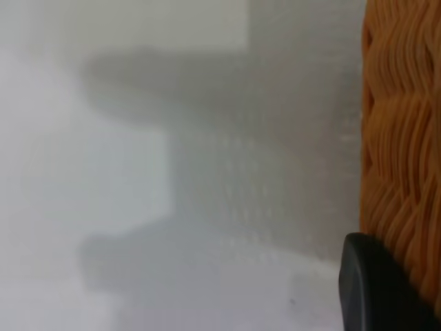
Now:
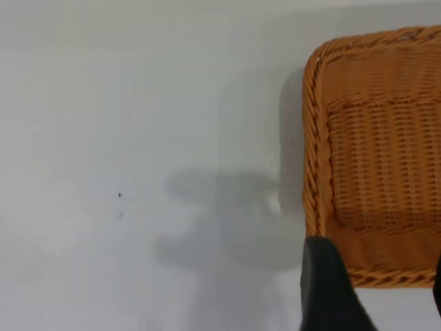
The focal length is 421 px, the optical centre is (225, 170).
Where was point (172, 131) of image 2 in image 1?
[96, 41]
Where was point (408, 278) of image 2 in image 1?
out of view
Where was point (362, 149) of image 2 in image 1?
out of view
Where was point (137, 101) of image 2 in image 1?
out of view
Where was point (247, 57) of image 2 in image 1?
out of view
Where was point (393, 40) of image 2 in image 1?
out of view
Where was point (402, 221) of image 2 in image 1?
out of view
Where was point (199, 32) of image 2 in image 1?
out of view
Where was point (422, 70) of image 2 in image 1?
out of view
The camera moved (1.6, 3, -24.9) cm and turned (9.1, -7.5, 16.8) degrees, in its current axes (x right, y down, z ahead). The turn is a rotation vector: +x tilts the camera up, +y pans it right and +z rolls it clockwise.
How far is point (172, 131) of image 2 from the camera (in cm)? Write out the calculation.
In image 1: (96, 41)
Lens distortion: small
Corrected for the turn = (96, 41) rotated by (-9.1, 7.5, -16.8) degrees = (136, 145)
Parallax in x = 136 − 172 = -36 px
Pixels from centre = 136 − 225 = -89 px
Depth = (focal length × move right − pixels from centre × move ahead) ÷ parallax = (421 × 1.6 − (-89) × (-24.9)) ÷ (-36) = (673.6 − 2216.1) ÷ (-36) = -1542.5 ÷ (-36) = 42.8 cm
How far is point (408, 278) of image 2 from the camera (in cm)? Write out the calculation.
In image 1: out of view, so can't triangulate
Depth ≈ 33.0 cm
